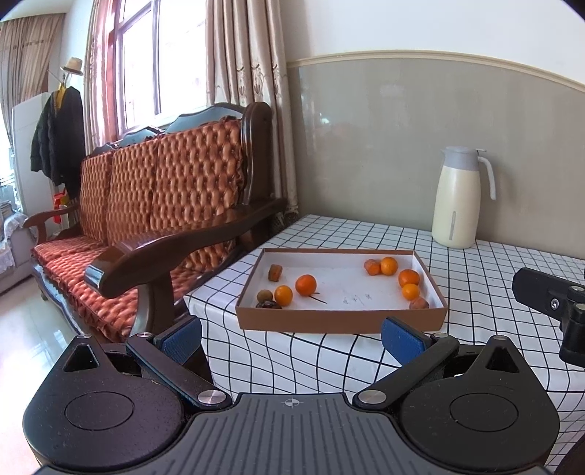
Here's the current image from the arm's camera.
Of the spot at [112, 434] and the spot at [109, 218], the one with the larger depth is the spot at [109, 218].
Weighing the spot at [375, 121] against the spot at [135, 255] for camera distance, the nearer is the spot at [135, 255].
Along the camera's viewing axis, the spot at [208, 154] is 88.1 cm out.
